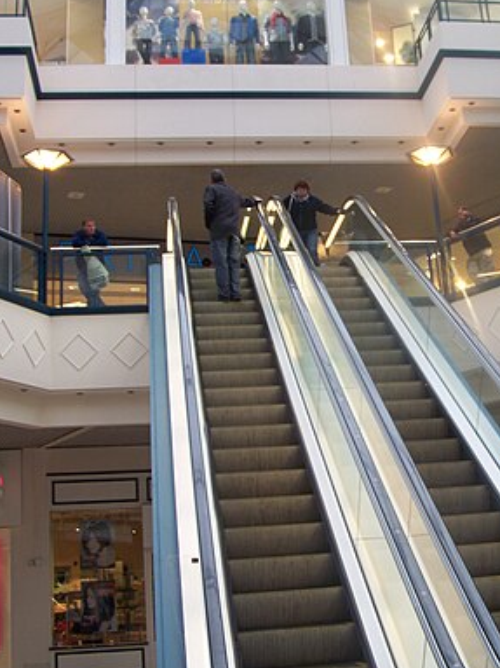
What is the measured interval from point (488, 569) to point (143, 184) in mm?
13500

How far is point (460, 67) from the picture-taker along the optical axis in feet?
51.1

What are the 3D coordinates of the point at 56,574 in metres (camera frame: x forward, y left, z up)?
(17.76, 3.47, -4.32)

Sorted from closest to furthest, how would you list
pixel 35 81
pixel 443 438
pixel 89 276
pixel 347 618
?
pixel 347 618, pixel 443 438, pixel 89 276, pixel 35 81

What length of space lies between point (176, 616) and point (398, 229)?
59.0ft

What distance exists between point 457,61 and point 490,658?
12.6 meters

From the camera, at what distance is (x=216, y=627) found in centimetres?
471

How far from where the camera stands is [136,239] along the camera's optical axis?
22314 mm

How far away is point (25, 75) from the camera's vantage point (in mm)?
15156

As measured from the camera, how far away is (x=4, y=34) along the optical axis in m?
15.2

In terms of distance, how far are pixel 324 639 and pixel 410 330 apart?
4.53 m

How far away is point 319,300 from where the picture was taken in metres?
9.20

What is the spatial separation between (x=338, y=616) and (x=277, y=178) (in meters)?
13.8

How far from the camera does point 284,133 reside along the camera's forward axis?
55.6 ft

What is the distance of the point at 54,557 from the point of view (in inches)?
701

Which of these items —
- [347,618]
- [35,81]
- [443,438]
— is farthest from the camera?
[35,81]

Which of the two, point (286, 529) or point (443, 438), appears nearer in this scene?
point (286, 529)

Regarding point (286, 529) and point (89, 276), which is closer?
point (286, 529)

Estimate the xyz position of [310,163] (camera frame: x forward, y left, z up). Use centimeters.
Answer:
(1756, -112, 314)

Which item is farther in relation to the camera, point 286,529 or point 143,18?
point 143,18

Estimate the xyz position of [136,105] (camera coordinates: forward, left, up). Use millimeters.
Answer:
(16822, 1983, 4002)

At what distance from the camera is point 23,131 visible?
639 inches

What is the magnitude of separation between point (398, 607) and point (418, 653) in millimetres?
501
